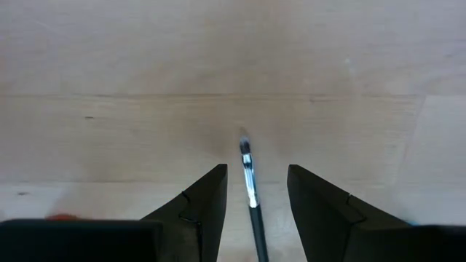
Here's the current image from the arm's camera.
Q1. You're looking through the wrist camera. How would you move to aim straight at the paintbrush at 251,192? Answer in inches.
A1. left: 0.1, down: 0.6

